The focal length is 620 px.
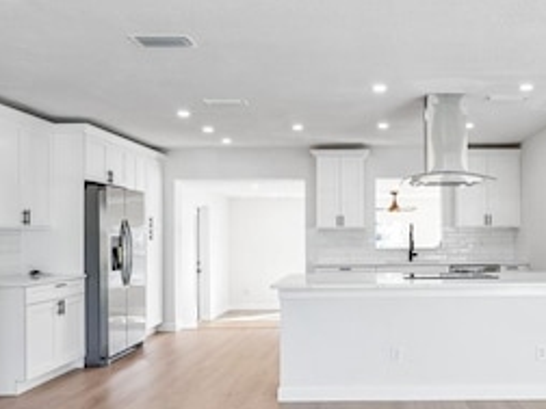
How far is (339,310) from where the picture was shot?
486 centimetres

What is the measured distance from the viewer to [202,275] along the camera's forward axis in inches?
390

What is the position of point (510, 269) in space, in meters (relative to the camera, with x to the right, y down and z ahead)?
(3.00, 0.82, 7.40)

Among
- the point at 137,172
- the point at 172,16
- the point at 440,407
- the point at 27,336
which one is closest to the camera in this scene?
the point at 172,16

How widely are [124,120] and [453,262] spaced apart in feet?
14.1

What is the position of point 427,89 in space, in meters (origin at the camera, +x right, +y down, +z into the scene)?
(1.26, -0.92, 4.86)

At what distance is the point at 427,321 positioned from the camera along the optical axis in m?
4.73

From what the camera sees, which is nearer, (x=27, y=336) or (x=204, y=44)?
(x=204, y=44)

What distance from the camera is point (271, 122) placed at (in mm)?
6460

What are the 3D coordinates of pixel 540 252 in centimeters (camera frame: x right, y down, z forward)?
(308, 55, 670)

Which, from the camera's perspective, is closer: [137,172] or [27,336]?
[27,336]

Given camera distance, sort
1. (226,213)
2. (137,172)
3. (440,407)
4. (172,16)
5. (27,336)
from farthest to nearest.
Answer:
(226,213) > (137,172) > (27,336) > (440,407) > (172,16)

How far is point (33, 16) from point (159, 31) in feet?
2.05

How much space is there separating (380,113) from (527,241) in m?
2.87

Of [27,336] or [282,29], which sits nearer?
[282,29]

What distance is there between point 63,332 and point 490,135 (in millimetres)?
4993

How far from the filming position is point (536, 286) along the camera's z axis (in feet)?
14.9

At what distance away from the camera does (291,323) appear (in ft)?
16.1

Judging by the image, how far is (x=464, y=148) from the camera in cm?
510

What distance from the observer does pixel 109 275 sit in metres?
6.66

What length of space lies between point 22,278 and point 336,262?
3.63 metres

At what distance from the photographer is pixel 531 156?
709 cm

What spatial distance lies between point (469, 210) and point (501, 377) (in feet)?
11.0
